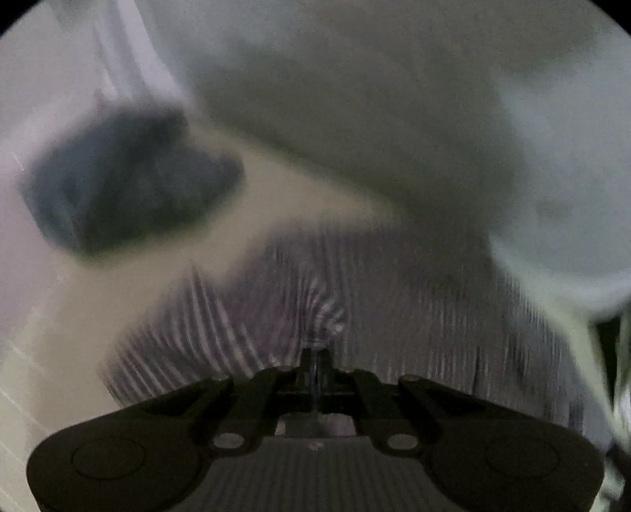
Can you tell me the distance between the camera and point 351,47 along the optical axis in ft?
0.845

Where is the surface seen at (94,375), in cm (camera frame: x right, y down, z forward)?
(-19.4, 8.7, 19.3)

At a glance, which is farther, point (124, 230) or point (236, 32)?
point (236, 32)

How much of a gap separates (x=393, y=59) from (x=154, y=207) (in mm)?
303

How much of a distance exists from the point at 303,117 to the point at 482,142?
0.809 ft

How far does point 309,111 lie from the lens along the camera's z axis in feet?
1.184

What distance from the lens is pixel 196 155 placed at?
0.319 meters

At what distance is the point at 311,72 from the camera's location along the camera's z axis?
11.99 inches

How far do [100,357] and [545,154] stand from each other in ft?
1.771

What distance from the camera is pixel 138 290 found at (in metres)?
0.255

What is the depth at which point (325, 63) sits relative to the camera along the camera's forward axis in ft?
0.943

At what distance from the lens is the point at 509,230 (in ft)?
1.327

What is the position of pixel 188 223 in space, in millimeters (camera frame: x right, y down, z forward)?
(-133, -55, 281)

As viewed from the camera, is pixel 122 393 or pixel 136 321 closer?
pixel 122 393

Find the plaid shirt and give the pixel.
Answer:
(355, 299)

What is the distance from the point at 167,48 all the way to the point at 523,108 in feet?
1.738

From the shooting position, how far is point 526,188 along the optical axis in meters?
0.322

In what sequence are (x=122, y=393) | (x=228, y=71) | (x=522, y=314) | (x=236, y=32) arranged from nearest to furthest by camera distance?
(x=122, y=393)
(x=236, y=32)
(x=228, y=71)
(x=522, y=314)
